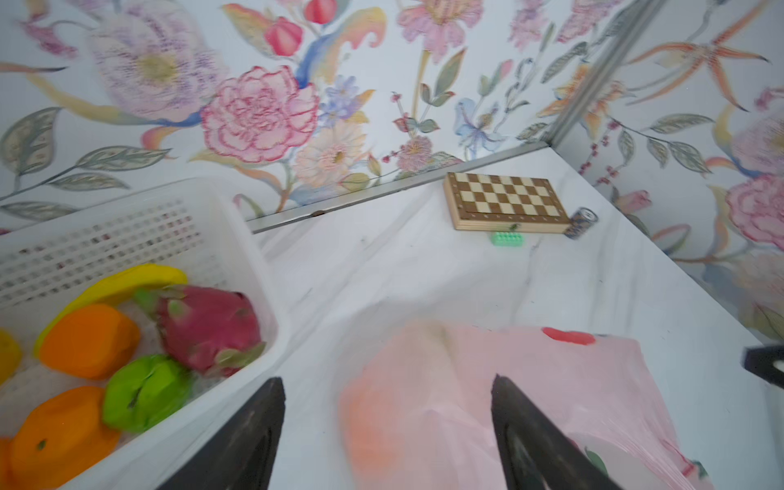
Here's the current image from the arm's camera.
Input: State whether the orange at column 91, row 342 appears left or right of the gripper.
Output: Left
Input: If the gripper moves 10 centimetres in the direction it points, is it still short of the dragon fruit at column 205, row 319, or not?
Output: Yes
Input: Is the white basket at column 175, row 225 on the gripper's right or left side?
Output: Left
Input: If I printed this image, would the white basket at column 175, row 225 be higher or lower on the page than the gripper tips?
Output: Higher
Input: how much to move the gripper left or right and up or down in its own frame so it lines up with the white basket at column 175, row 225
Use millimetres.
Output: Left by 292 millimetres, then down by 67 millimetres
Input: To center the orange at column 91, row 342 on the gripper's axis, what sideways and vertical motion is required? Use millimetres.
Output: Left by 313 millimetres, then down by 134 millimetres
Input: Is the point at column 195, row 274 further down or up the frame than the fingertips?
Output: Up
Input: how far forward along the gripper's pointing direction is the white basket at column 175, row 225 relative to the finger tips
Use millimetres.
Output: ~282 millimetres
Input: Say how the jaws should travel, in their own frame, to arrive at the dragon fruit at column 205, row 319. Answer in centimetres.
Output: Left by 19 centimetres, then down by 11 centimetres, then forward by 16 centimetres
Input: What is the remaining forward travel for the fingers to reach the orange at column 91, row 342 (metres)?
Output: ~0.15 metres
